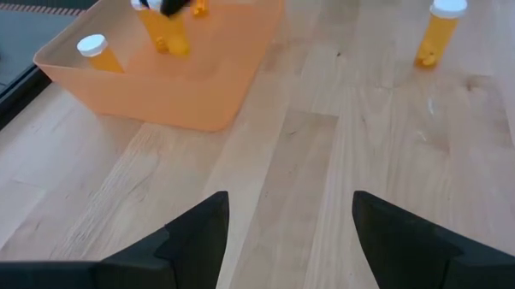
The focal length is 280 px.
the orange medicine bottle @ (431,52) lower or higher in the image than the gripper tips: Higher.
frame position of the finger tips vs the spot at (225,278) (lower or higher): Higher.
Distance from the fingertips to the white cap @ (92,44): 25.9 centimeters.
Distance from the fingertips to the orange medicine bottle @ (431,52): 24.9 centimeters.
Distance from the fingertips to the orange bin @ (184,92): 14.7 centimeters.
